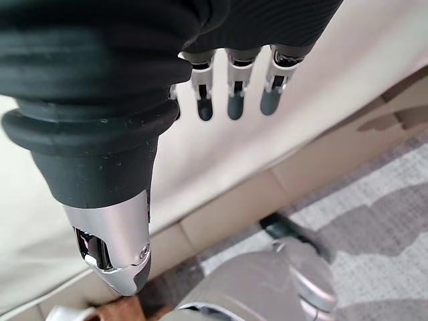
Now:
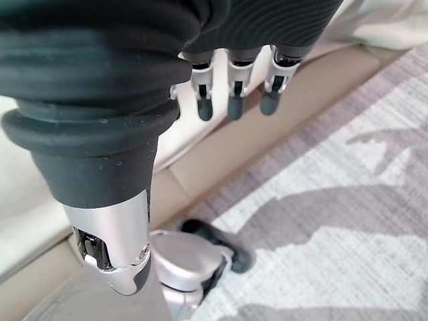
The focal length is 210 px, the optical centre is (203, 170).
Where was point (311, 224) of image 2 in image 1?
[403, 230]
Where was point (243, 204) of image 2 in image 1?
[325, 202]
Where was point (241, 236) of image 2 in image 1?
[321, 234]
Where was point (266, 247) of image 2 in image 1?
[348, 247]
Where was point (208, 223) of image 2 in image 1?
[286, 216]
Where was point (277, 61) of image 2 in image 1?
on the gripper
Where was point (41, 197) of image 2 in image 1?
[181, 196]
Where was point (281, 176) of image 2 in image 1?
[373, 177]
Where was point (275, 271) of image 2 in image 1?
[356, 272]
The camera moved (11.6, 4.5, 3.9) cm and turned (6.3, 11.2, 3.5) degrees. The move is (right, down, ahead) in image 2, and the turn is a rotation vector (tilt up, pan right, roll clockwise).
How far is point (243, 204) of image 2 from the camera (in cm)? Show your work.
Same point in image 1: (325, 202)
Lens distortion: small
Corrected for the turn = (325, 202) rotated by (-6.3, -11.2, -3.5) degrees = (279, 216)
Disparity in x = 279 - 243 = 36 px
Pixels from centre = 279 - 203 = 76 px
Depth = (focal length * move right - pixels from centre * move ahead) / disparity = (210 * 11.6 - 76 * 3.9) / 36 = (2436 - 296.4) / 36 = 2139.6 / 36 = 59.4 cm
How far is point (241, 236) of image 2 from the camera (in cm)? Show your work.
Same point in image 1: (321, 234)
Lens distortion: small
Corrected for the turn = (321, 234) rotated by (-6.3, -11.2, -3.5) degrees = (279, 248)
Disparity in x = 279 - 241 = 38 px
Pixels from centre = 279 - 203 = 76 px
Depth = (focal length * move right - pixels from centre * move ahead) / disparity = (210 * 11.6 - 76 * 3.9) / 38 = (2436 - 296.4) / 38 = 2139.6 / 38 = 56.3 cm
